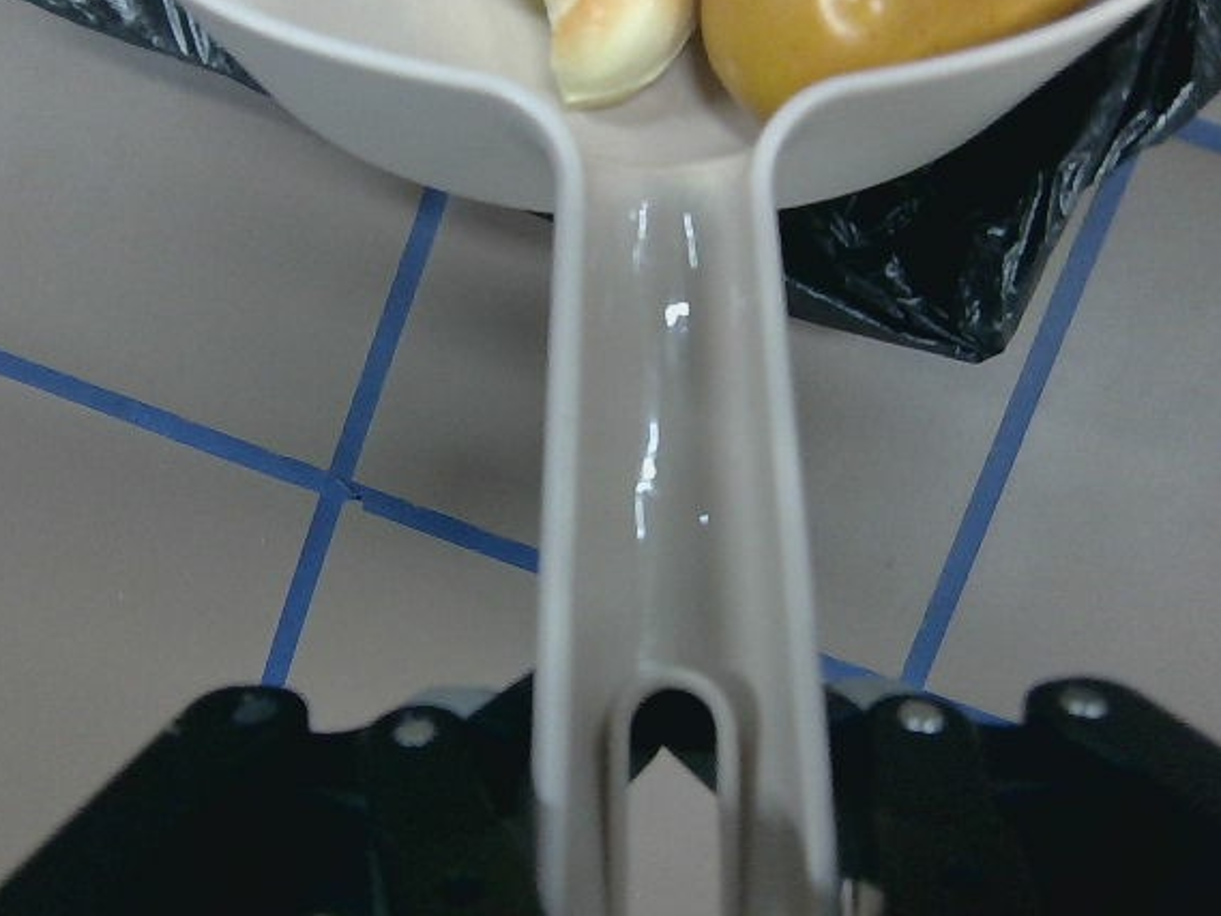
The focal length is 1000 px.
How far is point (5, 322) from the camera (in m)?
0.40
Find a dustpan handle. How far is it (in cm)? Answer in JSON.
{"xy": [672, 503], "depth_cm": 14.2}
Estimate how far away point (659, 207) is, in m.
0.15
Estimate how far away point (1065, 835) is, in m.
0.10
